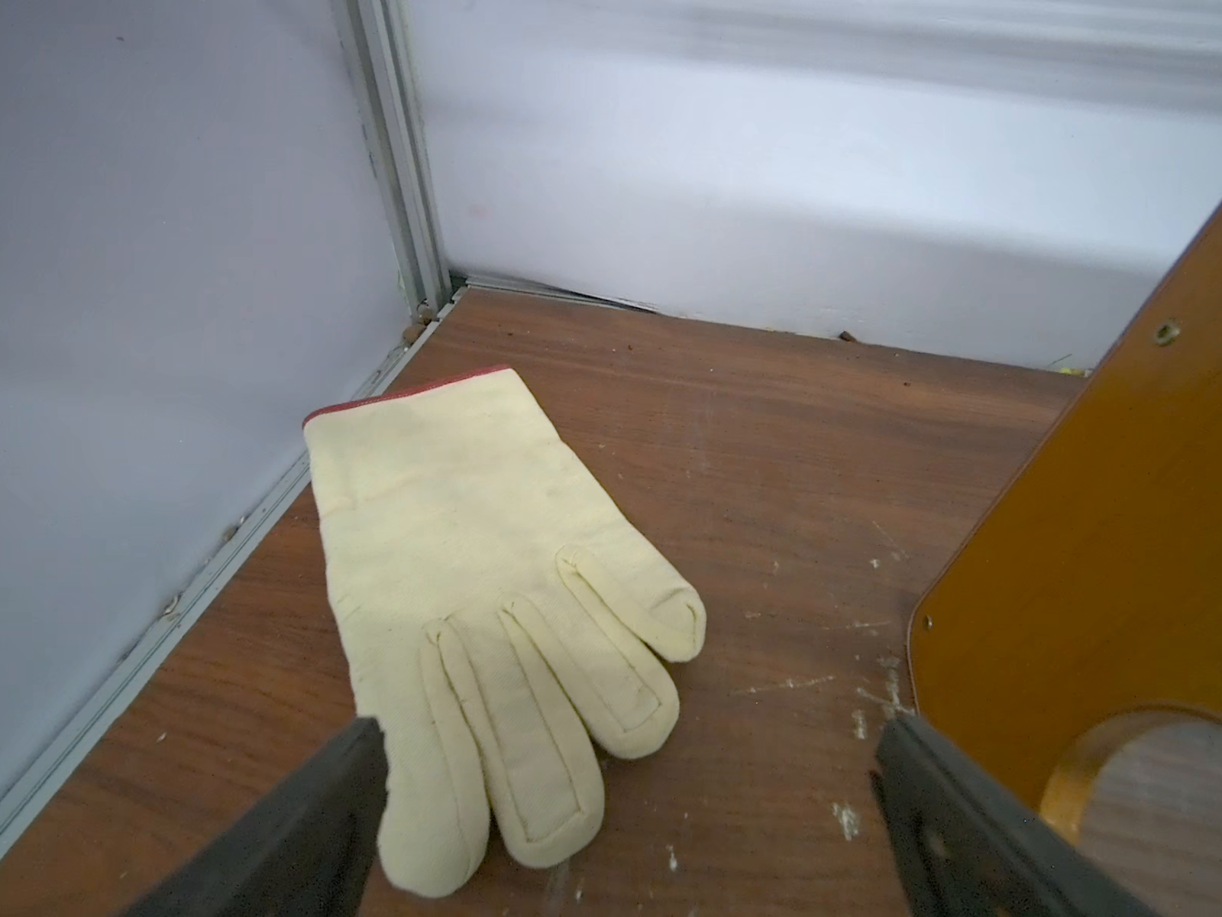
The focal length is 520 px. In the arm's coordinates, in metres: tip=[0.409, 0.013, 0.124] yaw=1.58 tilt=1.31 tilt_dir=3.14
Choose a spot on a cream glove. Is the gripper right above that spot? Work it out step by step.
Cream glove: at (490, 572)
Spot straight below the gripper: (611, 886)
Offset right in the picture: about -0.056 m
Offset up in the picture: about 0.103 m
Picture right, in the arm's axes = (cos(yaw), sin(yaw)) = (cos(1.58), sin(1.58)) = (-0.009, 1.000)
Picture up, in the arm's axes = (-sin(yaw), cos(yaw)) = (-1.000, -0.009)
Move = offset right * picture right + offset up * picture up = -0.056 * (-0.009, 1.000) + 0.103 * (-1.000, -0.009) = (-0.102, -0.057) m
Target = tip + move = (0.409, 0.013) + (-0.102, -0.057) = (0.307, -0.044) m
Distance to move = sqrt((-0.102)^2 + (-0.057)^2) = 0.117 m
Lined up (within 0.02 m)? 0.117 >= 0.02, so no
